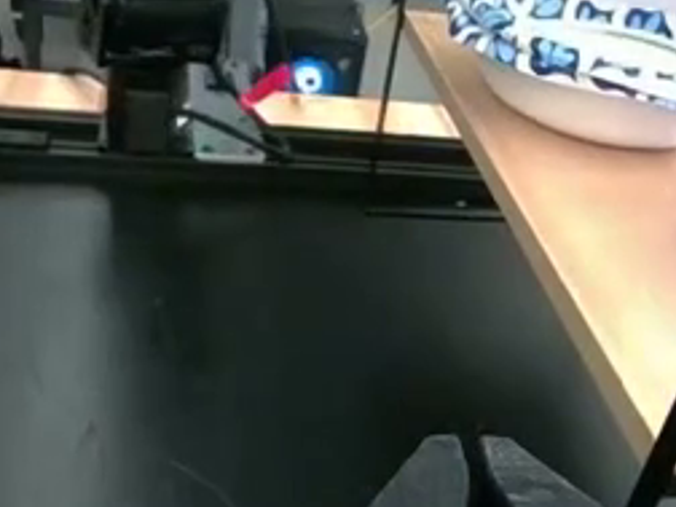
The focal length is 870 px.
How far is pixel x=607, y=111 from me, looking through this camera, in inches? 15.7
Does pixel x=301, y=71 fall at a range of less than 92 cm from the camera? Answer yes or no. no
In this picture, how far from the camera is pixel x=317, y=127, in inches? 28.5
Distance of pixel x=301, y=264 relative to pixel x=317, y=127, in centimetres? 18.5
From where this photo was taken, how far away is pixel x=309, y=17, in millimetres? 2117
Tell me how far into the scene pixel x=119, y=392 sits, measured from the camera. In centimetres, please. 44.6
